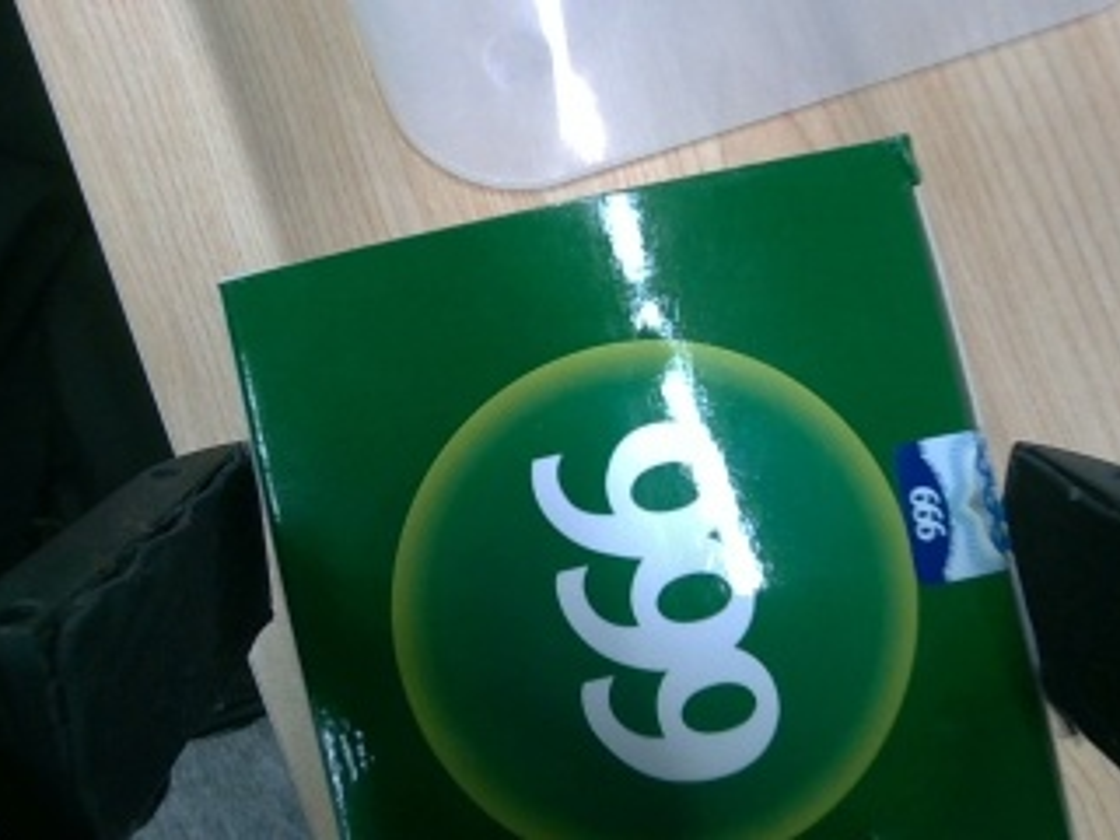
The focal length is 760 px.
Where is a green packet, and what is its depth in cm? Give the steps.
Location: (635, 519)
Edges: (291, 621), (991, 484)
Size in pixels = √((991 - 291)² + (621 - 484)²) = 713 px
True size ≈ 7.6 cm
Distance = focal length · true size / size in pixels = 760 · 7.6 / 713 = 8.1 cm
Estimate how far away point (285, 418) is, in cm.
8.1
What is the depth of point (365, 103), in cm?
15.7
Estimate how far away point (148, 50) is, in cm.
15.5
